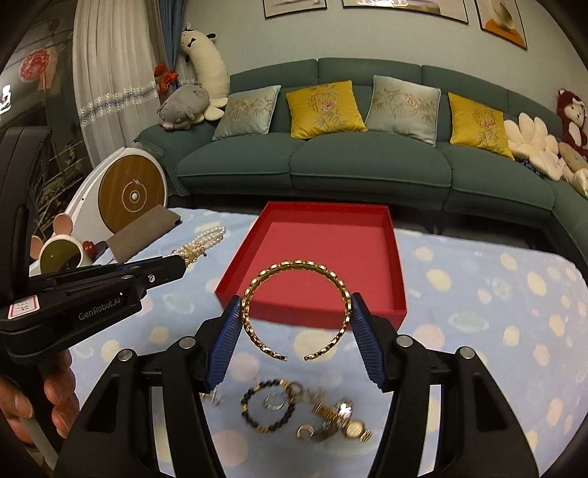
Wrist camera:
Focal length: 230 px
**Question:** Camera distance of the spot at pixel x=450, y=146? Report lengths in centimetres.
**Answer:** about 89.0 centimetres

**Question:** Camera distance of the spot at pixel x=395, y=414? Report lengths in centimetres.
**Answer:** about 4.0 centimetres

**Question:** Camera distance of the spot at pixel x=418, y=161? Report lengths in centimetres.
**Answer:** about 79.5 centimetres

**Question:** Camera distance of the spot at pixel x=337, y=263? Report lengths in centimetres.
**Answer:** about 36.9 centimetres

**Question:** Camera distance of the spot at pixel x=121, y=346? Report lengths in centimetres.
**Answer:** about 25.2 centimetres

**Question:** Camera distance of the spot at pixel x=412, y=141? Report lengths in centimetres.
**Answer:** about 94.0 centimetres

